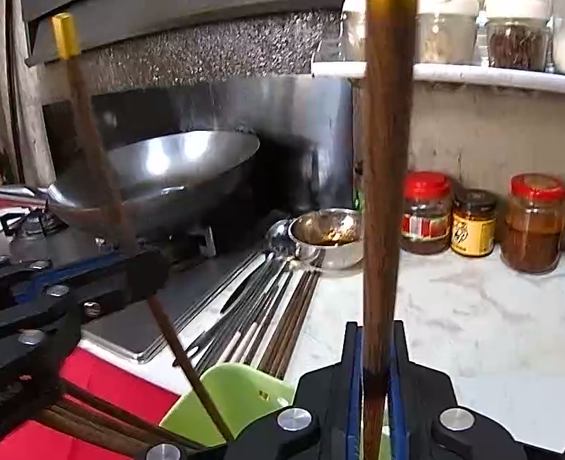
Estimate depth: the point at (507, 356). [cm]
Roughly 40.1 centimeters.
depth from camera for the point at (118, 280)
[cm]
Roughly 14.5 centimeters.
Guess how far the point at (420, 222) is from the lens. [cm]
Roughly 59.5 centimeters.
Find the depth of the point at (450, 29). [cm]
Roughly 44.0 centimeters.
